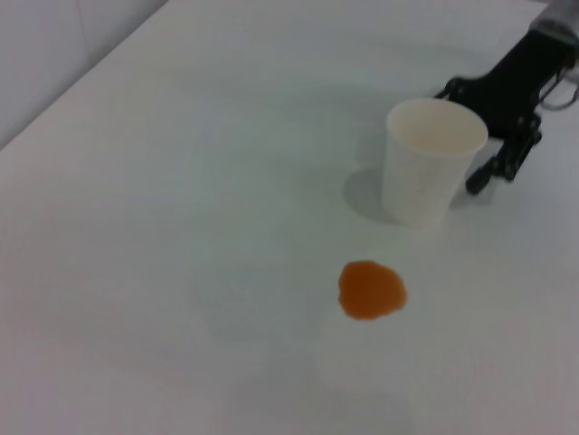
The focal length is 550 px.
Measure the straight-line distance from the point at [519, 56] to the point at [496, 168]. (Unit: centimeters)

Roughly 8.7 cm

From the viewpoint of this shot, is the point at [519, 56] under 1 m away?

Yes

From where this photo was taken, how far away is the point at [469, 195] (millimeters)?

Roughly 472 mm

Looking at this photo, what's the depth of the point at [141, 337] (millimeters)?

Roughly 354 mm

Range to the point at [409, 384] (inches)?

Roughly 13.5 in

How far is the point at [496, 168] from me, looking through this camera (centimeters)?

Roughly 43.3 cm

